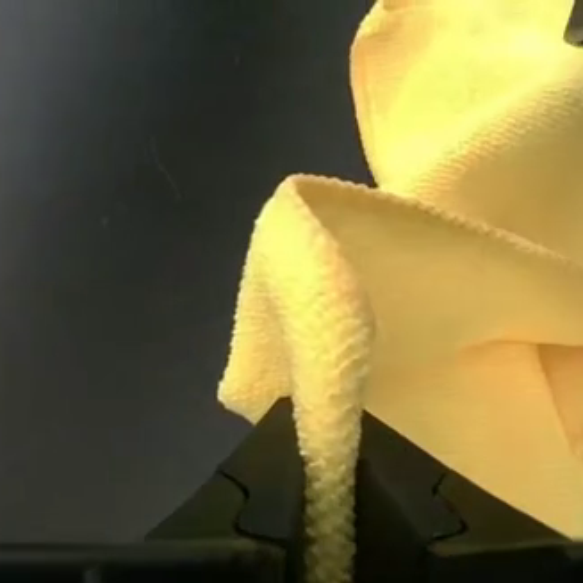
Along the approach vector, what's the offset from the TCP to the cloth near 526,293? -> Around 4.3 centimetres to go.
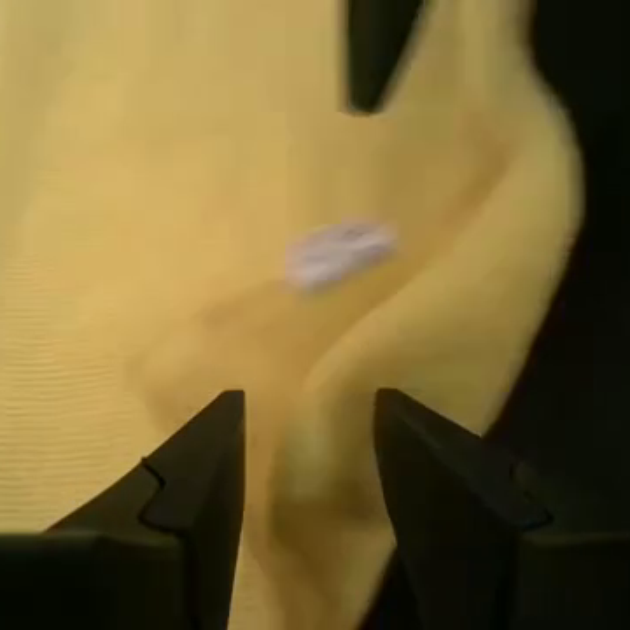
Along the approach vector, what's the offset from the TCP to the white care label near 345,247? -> Around 3.6 centimetres to go.
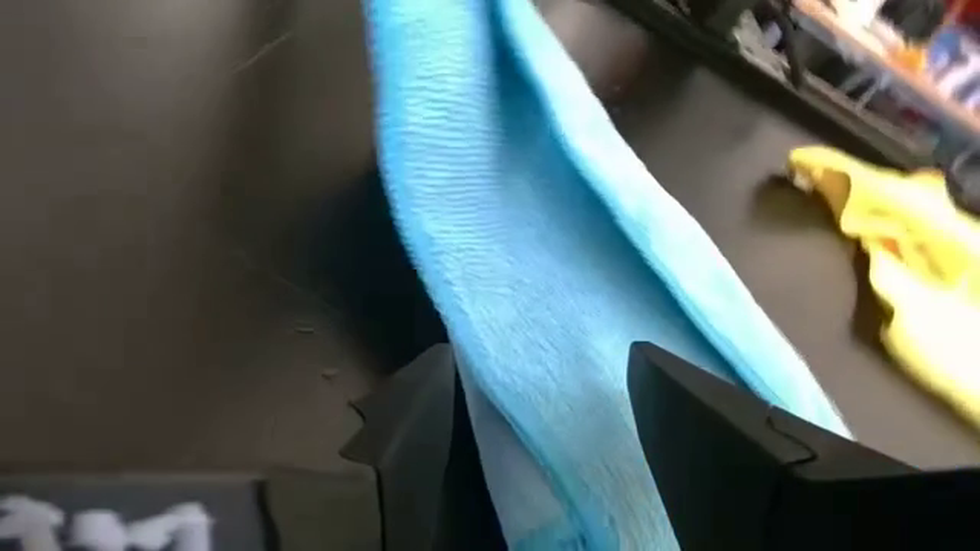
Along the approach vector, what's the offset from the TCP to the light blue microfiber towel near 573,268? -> Around 3.5 centimetres to go.
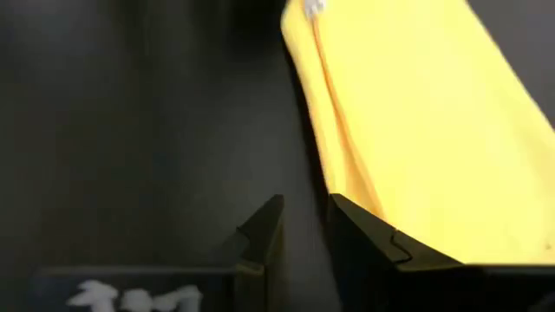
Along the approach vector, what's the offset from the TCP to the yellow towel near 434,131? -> Around 10.5 centimetres to go.
